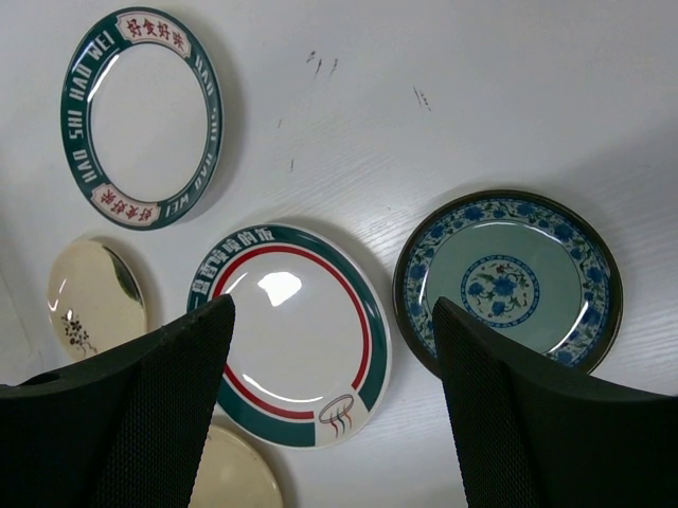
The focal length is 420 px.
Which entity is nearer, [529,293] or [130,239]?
[529,293]

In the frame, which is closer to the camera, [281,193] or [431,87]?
[431,87]

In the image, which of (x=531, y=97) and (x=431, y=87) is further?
(x=431, y=87)

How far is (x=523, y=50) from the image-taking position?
27.6 cm

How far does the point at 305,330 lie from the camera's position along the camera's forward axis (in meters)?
0.36

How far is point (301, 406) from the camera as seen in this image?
0.37 metres

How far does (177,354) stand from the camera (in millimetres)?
103

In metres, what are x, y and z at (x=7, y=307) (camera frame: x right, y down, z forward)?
(-0.432, 0.072, 0.522)

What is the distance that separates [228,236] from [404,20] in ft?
0.72

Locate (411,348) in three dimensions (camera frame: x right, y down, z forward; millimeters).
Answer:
(48, 75, 319)

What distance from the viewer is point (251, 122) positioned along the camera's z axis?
0.36 meters

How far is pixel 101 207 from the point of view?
0.41 meters

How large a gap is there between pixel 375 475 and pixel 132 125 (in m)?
0.40

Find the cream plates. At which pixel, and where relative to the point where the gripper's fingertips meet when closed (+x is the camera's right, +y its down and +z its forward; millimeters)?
(90, 297), offset (-282, 33, 311)

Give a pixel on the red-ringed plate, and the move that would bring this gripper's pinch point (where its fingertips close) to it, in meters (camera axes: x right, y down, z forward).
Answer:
(291, 333), offset (-0.044, 0.054, 0.218)

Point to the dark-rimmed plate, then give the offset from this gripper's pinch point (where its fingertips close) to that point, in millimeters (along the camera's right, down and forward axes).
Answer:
(143, 118), offset (-192, -148, 249)

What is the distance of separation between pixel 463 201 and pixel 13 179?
1.705ft

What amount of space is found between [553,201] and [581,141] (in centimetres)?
4.5

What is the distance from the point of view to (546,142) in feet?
0.91

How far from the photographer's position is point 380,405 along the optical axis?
1.148 feet
